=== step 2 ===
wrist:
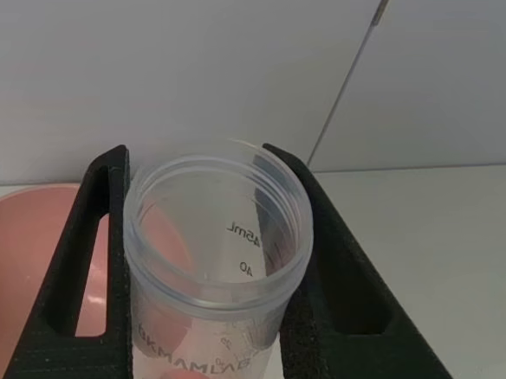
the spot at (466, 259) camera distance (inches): 19
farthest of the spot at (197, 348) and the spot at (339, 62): spot at (339, 62)
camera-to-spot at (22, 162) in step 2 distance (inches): 16
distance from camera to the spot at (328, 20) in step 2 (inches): 15
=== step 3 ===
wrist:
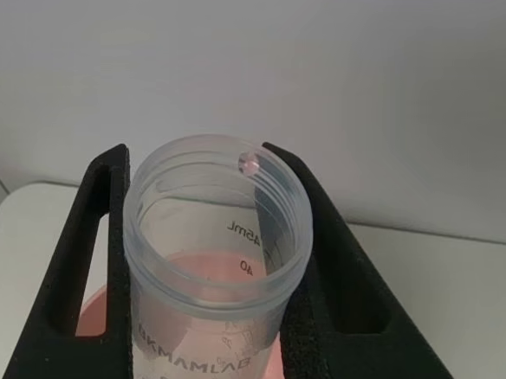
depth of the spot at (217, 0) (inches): 9
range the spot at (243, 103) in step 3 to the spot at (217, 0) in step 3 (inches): 3
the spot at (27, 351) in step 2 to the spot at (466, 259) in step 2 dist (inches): 18
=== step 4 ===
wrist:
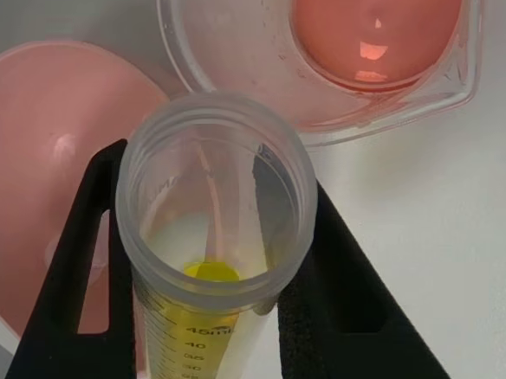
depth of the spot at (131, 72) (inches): 8
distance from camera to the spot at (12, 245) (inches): 11
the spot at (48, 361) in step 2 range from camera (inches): 3
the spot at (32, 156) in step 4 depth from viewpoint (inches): 11
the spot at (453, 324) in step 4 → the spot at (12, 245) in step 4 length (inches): 8
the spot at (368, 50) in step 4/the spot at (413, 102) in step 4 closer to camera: spot at (413, 102) in step 4
